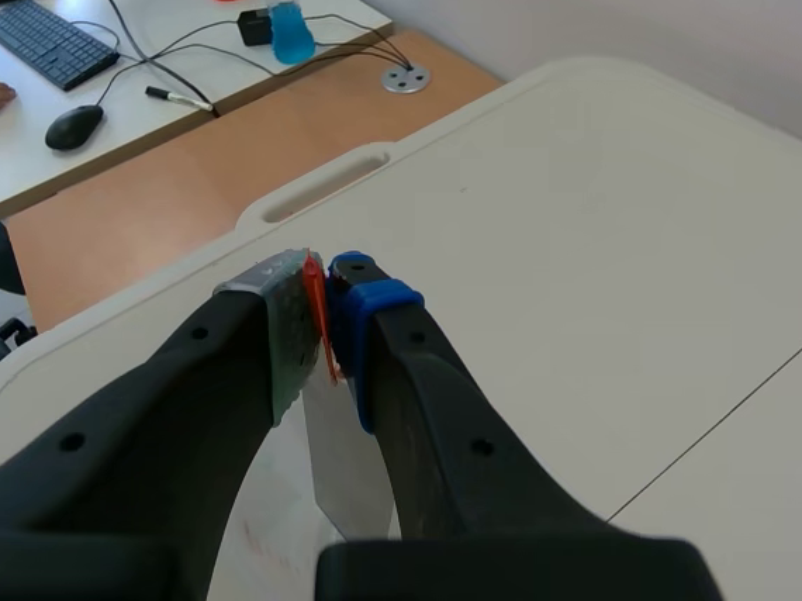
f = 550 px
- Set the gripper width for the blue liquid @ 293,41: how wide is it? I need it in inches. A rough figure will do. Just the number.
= 2
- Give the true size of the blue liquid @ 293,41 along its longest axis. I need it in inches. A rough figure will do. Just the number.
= 4
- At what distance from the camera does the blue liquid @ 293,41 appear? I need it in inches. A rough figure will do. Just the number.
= 35
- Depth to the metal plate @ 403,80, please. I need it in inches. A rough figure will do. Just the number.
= 33
